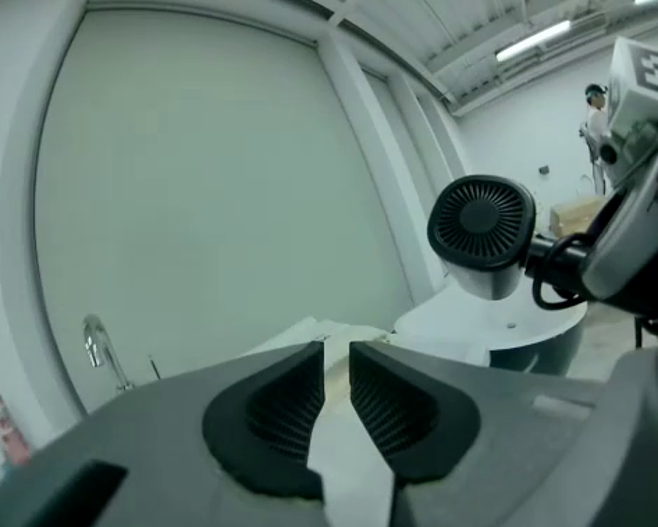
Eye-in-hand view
The spot at pixel x=488, y=93 sits deeper in the scene than the spot at pixel x=301, y=252, by 150.7cm.
The spot at pixel x=347, y=47 sits deeper in the scene than the spot at pixel x=352, y=267, by 15.3cm.
The direct distance between the spot at pixel x=488, y=93 and the spot at pixel x=301, y=252 works out to 427.6cm.
Between the spot at pixel x=267, y=264 and the spot at pixel x=429, y=110, the one lying at greater depth is the spot at pixel x=429, y=110.
